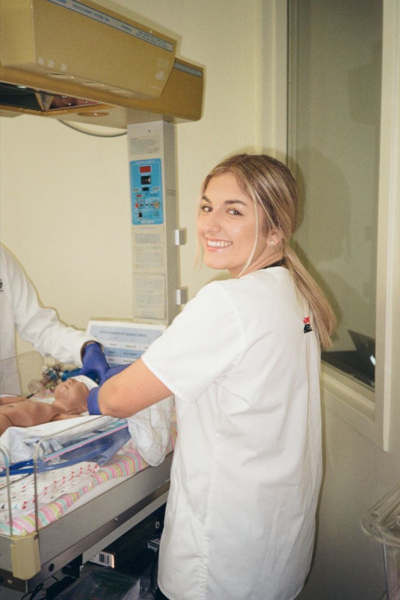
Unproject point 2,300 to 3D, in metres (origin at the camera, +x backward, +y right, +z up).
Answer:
(-2.00, -0.75, 0.00)

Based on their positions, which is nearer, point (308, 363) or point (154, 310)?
point (308, 363)

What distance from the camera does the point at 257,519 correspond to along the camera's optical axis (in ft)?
3.59

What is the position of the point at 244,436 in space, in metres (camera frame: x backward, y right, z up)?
(-1.06, 0.09, -0.27)

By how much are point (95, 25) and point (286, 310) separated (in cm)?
75

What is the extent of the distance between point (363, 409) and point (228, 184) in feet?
2.88

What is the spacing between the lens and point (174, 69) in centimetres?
147

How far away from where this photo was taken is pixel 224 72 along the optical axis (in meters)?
2.67

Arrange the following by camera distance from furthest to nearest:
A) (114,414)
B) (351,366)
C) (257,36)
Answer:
(257,36) > (351,366) > (114,414)

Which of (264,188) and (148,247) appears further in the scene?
(148,247)

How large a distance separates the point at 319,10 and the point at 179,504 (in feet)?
6.64

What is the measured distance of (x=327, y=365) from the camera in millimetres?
2105

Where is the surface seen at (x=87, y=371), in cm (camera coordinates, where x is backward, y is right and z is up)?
(-167, -35, -23)

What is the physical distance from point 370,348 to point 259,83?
4.82 ft

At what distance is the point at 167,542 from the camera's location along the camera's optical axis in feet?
3.85

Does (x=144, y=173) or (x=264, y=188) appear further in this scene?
(x=144, y=173)

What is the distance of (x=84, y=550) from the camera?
1149mm

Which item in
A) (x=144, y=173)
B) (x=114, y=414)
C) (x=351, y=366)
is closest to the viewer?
(x=114, y=414)

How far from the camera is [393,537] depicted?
96cm

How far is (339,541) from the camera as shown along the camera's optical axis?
1837 millimetres

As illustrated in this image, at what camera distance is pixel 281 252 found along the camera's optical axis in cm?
122

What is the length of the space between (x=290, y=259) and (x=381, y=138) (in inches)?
18.6

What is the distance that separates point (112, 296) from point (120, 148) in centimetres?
79
